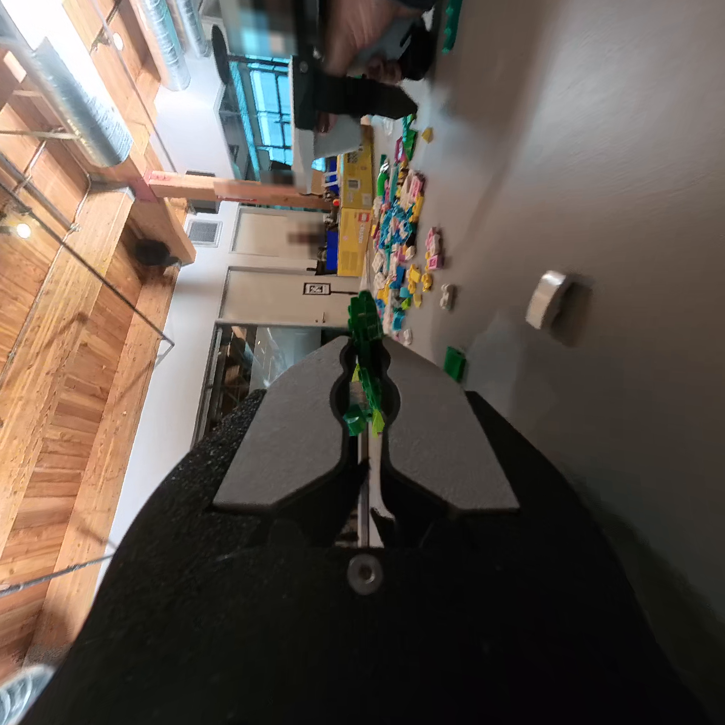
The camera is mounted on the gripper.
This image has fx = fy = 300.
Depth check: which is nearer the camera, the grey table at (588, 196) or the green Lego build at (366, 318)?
the grey table

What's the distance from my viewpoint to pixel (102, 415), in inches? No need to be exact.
142 in

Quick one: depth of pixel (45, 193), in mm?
2823 mm

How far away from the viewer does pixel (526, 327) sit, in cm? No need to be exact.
11 cm

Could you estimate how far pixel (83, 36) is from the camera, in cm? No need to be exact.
314 cm

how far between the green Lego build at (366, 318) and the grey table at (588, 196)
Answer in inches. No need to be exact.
3 in

